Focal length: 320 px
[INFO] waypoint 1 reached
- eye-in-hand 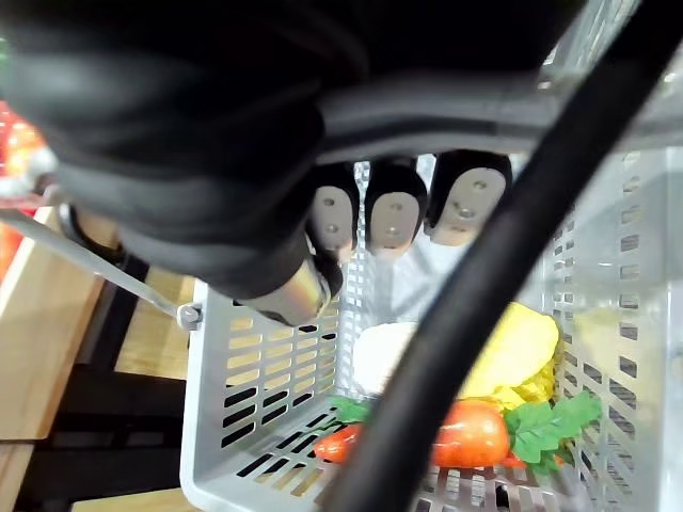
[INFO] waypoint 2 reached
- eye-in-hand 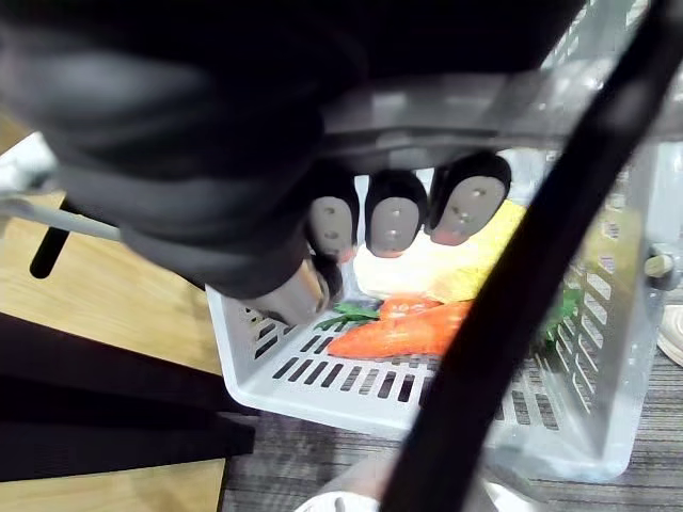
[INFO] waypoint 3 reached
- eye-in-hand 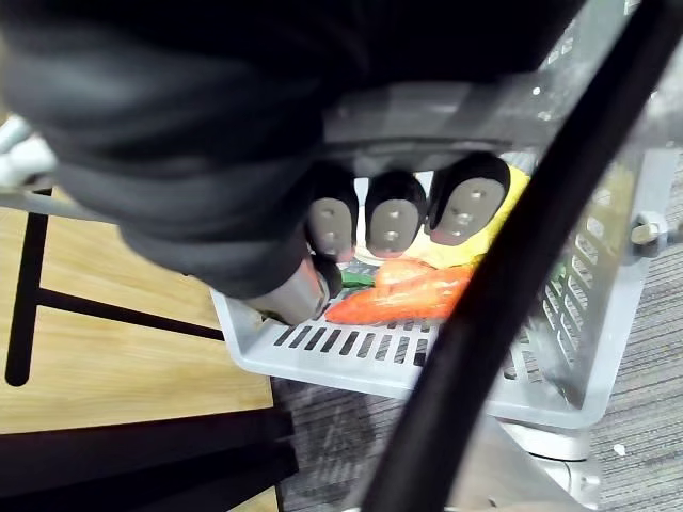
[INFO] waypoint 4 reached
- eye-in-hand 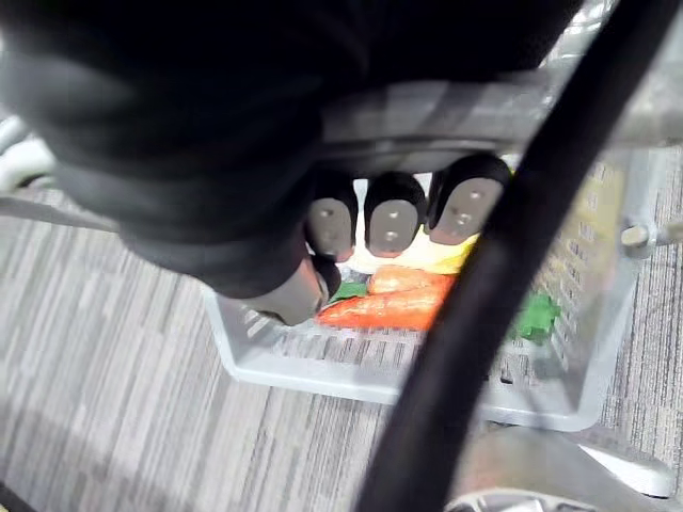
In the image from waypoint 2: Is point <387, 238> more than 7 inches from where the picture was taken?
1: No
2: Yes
1
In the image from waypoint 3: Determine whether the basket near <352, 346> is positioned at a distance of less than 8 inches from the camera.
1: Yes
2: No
2
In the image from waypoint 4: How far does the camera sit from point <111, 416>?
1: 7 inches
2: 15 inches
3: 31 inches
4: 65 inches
3
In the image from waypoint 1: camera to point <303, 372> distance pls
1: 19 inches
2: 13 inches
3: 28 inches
2
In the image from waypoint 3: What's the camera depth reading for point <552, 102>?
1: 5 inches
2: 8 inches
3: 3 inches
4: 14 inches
3
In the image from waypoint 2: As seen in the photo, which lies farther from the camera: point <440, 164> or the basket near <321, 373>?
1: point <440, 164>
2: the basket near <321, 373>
2
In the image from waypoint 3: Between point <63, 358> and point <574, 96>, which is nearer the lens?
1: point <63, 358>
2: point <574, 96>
2
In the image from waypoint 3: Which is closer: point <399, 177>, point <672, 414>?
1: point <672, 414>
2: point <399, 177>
2
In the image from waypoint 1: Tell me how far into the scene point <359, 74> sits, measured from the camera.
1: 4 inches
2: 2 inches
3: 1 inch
2
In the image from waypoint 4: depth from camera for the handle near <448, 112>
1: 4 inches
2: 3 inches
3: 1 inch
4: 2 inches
2
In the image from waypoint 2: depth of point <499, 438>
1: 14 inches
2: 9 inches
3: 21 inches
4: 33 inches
2
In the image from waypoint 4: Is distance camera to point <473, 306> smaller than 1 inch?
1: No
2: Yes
1
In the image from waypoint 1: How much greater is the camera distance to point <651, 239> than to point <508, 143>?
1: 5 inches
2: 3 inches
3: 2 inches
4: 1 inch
2
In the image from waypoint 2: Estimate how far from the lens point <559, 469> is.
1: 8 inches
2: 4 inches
1
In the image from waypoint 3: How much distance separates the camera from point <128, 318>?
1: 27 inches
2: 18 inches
2
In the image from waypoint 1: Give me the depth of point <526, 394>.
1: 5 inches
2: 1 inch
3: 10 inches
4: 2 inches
3
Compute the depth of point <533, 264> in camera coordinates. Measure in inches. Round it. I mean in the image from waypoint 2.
2 inches
